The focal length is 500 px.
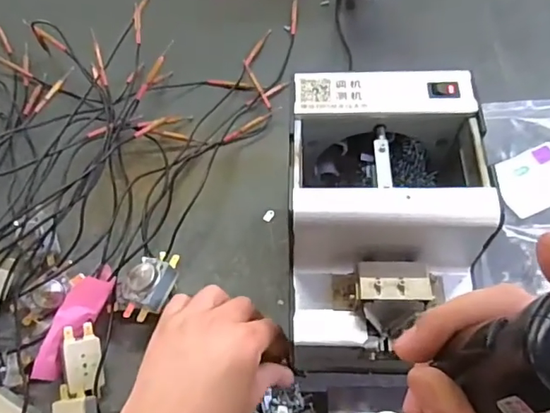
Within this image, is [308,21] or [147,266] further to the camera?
[308,21]

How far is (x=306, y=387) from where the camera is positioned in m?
0.392

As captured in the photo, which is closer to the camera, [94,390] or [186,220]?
[94,390]

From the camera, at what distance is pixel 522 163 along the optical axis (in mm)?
411

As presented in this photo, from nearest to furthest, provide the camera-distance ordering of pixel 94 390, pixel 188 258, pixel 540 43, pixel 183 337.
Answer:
pixel 183 337 < pixel 94 390 < pixel 188 258 < pixel 540 43

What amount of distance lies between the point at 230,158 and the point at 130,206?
10.8cm

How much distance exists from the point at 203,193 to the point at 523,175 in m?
0.276

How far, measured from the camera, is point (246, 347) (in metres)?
0.324

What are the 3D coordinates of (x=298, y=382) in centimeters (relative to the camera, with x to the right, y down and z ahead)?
(1.8, 13.9, 39.5)

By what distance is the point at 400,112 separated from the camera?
13.47 inches

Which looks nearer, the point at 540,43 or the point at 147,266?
the point at 147,266

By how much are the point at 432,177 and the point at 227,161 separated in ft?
0.655

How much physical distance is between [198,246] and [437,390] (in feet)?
1.011

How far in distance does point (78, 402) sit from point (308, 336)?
0.580ft

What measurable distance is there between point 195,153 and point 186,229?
84 millimetres

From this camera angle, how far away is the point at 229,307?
36.0 cm

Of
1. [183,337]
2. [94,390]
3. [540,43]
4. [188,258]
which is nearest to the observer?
[183,337]

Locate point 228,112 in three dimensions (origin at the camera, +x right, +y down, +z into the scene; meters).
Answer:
(-0.050, -0.097, 0.524)

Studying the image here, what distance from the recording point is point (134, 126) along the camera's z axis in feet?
1.607

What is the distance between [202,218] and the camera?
0.472m

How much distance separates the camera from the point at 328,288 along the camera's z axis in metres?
0.351

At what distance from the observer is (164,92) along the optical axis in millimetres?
547

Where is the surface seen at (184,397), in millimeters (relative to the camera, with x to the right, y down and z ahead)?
(-55, 115, 298)
